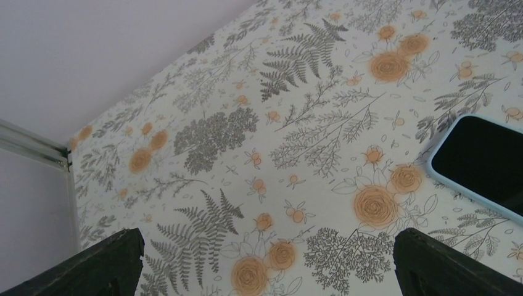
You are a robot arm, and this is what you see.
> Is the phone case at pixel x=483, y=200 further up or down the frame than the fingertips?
Up
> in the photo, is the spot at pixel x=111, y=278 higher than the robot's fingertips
No
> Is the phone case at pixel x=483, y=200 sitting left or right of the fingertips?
Right
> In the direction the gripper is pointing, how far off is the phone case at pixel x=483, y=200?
About 5 inches
